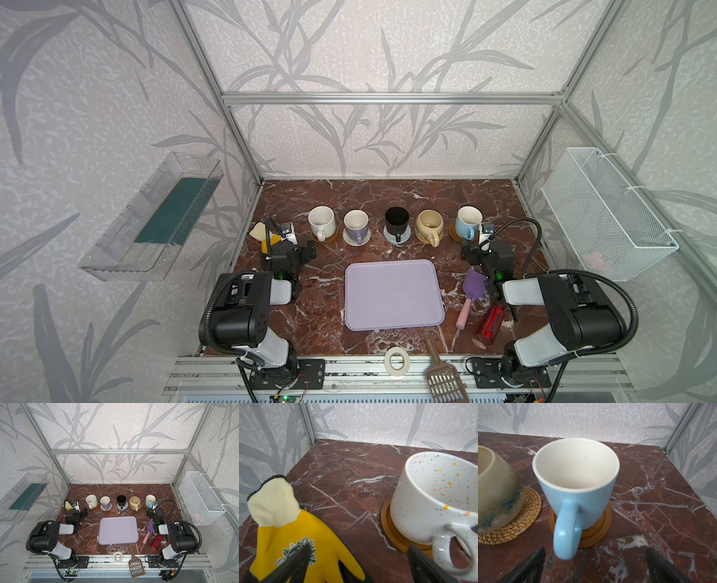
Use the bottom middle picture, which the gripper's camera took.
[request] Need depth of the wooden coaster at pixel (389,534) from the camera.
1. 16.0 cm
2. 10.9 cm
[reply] 1. 16.0 cm
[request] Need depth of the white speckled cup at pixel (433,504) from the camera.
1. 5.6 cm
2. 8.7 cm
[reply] 2. 8.7 cm
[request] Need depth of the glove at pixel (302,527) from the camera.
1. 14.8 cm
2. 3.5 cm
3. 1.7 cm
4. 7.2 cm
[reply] 1. 14.8 cm
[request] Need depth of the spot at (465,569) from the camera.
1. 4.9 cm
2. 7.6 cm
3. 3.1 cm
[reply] 2. 7.6 cm
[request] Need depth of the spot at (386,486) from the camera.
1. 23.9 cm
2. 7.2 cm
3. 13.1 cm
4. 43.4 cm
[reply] 1. 23.9 cm
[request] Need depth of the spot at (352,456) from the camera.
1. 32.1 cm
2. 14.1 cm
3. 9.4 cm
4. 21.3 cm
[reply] 1. 32.1 cm
